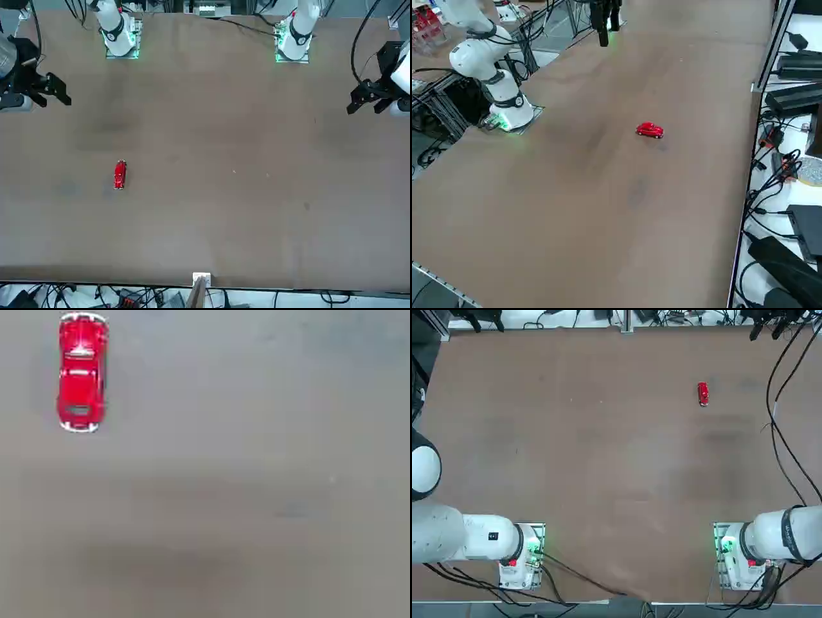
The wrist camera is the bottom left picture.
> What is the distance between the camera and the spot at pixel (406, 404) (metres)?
0.565
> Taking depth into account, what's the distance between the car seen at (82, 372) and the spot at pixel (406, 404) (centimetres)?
32.4
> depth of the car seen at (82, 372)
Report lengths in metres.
0.502
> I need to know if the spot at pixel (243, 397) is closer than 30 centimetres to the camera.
No
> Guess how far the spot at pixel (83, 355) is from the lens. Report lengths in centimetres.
50.1
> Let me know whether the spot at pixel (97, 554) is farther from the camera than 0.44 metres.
Yes
